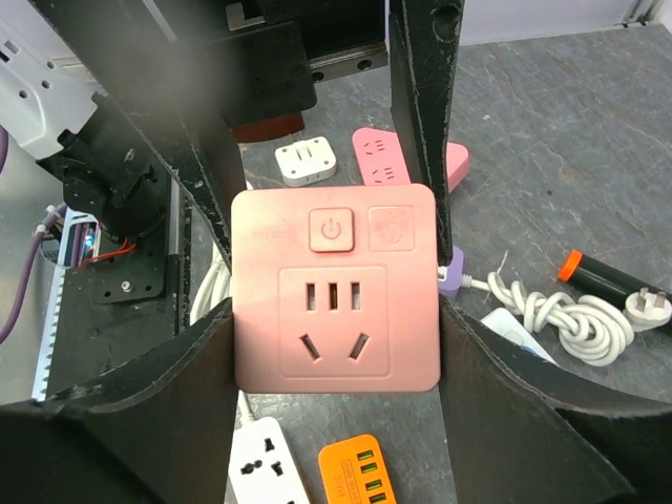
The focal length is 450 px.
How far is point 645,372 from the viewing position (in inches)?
15.99

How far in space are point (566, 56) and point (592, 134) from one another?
0.507 ft

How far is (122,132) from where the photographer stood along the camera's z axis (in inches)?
15.59

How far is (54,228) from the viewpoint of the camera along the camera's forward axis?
50.3cm

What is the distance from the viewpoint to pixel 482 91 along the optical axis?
60.4 cm

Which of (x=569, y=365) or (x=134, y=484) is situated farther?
(x=569, y=365)

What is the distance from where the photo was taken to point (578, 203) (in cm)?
50.5

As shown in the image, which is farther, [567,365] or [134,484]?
[567,365]

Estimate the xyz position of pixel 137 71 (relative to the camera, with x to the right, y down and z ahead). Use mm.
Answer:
(-53, -48, 122)

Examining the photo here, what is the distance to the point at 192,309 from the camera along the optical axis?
0.424 metres

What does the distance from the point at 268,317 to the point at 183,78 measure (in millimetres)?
76

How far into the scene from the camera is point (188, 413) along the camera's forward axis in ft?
0.295

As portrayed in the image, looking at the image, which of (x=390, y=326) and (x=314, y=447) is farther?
(x=314, y=447)

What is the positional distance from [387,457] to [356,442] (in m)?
0.042

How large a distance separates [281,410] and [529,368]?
1.133ft

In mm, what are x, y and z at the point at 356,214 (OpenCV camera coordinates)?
(6, -11, 129)

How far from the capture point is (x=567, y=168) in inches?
20.91
